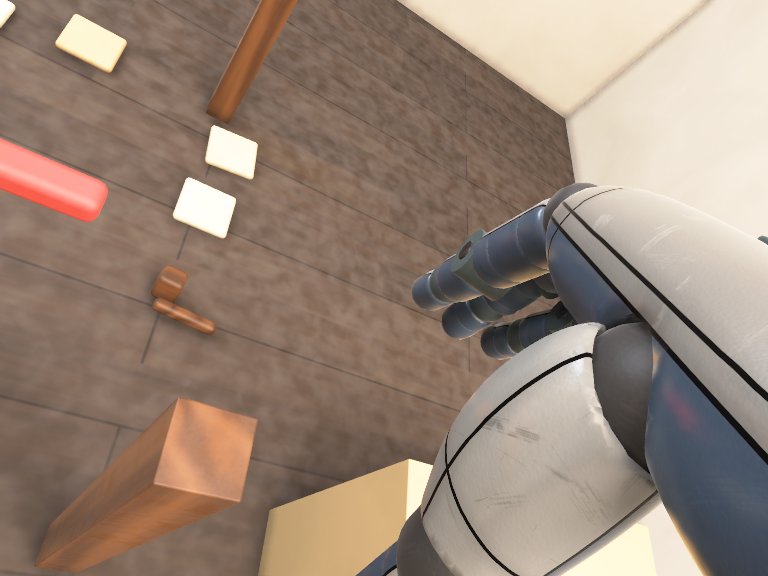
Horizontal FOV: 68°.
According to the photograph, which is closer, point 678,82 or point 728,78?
point 728,78

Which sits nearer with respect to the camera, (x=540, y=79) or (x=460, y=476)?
(x=460, y=476)

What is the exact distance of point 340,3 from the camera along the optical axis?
196.2 centimetres

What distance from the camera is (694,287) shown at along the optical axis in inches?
2.97

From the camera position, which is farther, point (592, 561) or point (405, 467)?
point (592, 561)

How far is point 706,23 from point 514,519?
2.524 m

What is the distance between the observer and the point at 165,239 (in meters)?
1.187

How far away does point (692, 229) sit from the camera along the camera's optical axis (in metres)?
0.088

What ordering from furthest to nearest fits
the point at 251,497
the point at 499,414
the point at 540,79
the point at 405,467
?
the point at 540,79 → the point at 251,497 → the point at 405,467 → the point at 499,414

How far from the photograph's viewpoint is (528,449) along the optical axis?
0.080 m

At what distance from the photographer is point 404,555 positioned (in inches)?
3.92

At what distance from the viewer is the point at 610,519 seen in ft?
0.259

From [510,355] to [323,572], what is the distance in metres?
0.738

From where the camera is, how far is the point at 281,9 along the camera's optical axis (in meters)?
1.160

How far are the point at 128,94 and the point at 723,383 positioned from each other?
145.4cm

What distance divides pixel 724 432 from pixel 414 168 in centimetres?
177.1

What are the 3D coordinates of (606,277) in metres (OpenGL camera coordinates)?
(0.036, 0.002, -0.091)

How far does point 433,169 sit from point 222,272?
873mm

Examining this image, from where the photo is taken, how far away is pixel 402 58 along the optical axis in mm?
2034

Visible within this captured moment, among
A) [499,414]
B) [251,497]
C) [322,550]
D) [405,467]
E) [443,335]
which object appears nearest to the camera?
[499,414]

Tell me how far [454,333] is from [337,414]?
3.501 feet

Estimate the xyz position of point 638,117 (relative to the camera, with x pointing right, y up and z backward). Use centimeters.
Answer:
(99.2, 66.5, -219.9)

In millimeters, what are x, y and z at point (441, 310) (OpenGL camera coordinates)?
(160, -63, -1569)
